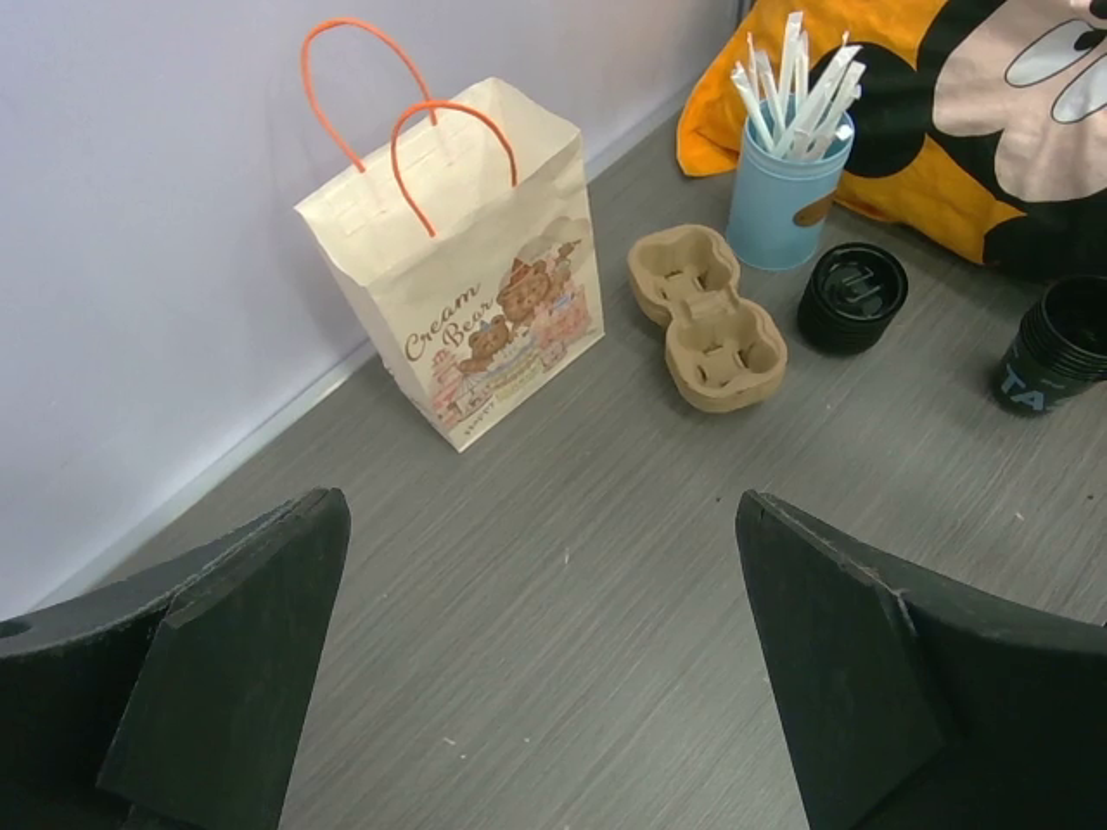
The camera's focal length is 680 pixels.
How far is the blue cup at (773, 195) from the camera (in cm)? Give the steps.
Physical span ~ 10.0 cm
Edges: (735, 188), (830, 206)
Span in the image = sqrt((830 - 735)**2 + (206 - 188)**2) = 97 px
Depth = focal length * physical span / span in the image = 680 * 10.0 / 97 = 70.1 cm
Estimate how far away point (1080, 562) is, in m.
0.60
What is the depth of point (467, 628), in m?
0.63
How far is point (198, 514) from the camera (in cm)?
70.8
